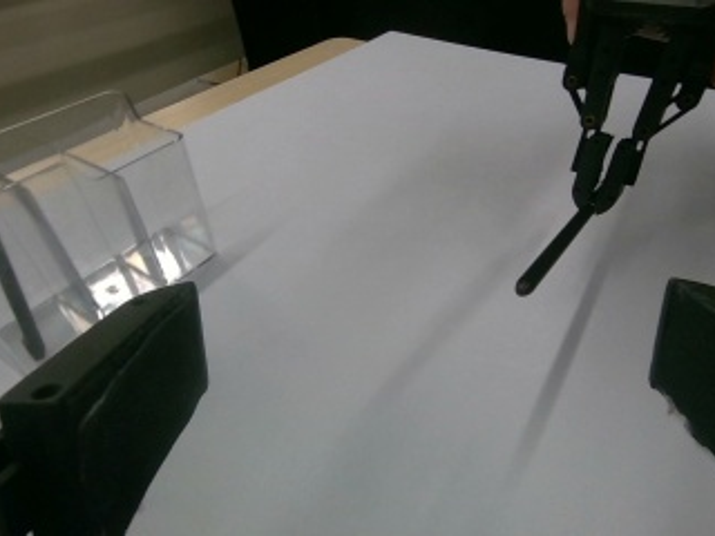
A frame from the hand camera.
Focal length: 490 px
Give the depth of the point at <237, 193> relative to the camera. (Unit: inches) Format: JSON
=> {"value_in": 15.2}
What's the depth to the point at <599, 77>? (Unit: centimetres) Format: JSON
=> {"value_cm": 23.5}
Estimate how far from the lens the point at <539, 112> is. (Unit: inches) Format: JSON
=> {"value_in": 18.4}
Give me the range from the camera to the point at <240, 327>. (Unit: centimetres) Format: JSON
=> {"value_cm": 28.0}
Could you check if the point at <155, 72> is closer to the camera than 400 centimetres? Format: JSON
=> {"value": true}
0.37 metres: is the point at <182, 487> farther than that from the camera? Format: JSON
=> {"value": false}
